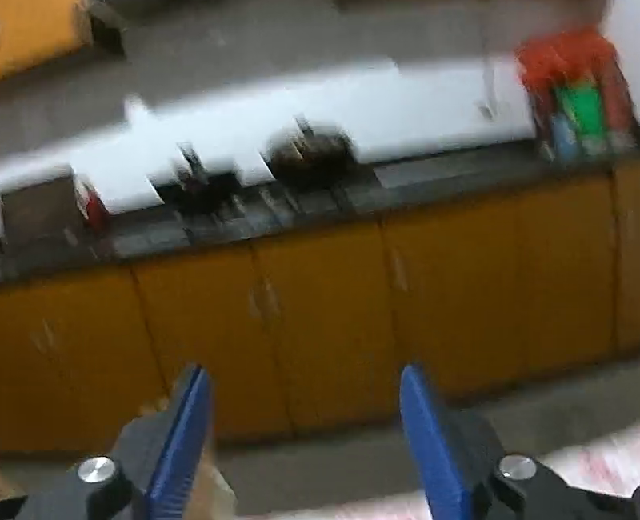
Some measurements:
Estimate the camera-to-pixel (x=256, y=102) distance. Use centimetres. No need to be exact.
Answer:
187 centimetres
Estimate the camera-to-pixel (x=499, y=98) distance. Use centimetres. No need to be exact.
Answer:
190 centimetres
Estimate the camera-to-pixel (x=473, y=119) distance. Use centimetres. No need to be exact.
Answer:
191 centimetres
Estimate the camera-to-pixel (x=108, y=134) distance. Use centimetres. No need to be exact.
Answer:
188 centimetres
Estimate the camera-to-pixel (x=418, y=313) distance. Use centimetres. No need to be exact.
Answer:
148 centimetres
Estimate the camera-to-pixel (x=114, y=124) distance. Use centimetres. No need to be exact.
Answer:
187 centimetres
